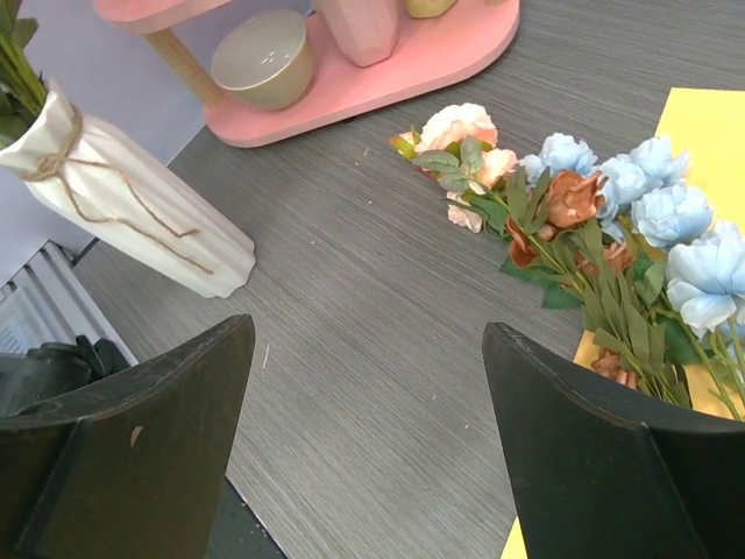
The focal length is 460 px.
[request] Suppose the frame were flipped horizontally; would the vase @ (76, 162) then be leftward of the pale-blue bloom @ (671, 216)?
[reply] no
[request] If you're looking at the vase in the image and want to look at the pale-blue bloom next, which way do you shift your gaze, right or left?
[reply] right
